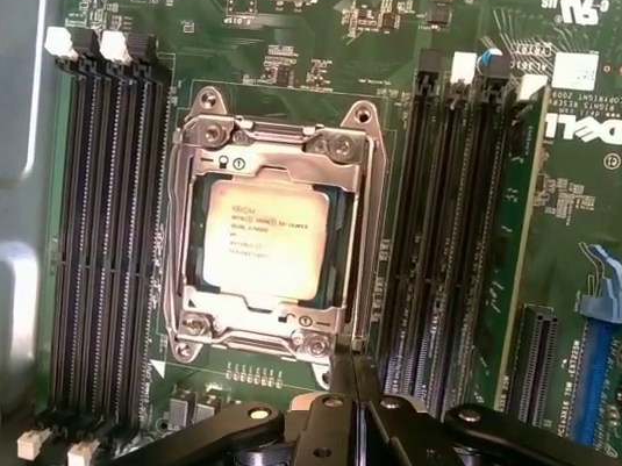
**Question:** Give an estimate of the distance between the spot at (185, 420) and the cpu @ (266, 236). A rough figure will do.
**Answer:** 8 cm

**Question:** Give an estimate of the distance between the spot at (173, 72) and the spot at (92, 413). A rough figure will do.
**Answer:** 13 cm

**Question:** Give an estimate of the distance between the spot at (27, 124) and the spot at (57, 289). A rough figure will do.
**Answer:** 6 cm

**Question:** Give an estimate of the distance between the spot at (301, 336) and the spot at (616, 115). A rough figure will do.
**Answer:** 13 cm

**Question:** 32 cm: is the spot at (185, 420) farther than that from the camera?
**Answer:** no

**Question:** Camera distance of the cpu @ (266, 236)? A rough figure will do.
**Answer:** 16 cm

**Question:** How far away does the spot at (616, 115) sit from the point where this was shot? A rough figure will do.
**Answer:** 15 cm

